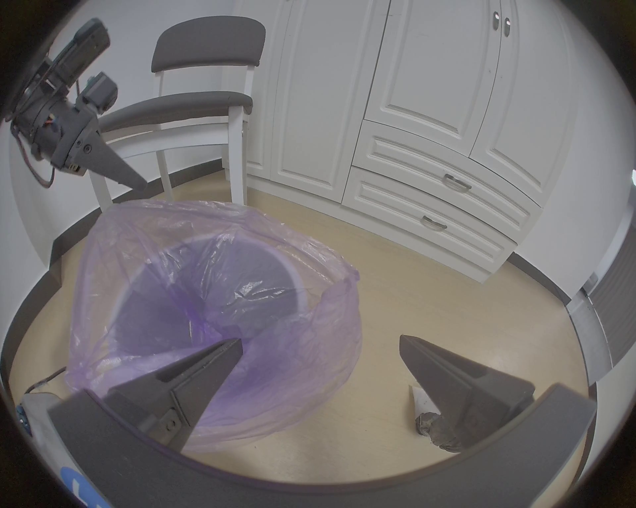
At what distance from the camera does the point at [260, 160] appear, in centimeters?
79.2
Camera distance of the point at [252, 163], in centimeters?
82.1
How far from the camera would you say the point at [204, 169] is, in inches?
38.8
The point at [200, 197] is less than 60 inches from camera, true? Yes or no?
Yes.
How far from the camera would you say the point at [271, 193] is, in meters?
0.900
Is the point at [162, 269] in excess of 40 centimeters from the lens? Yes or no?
No.
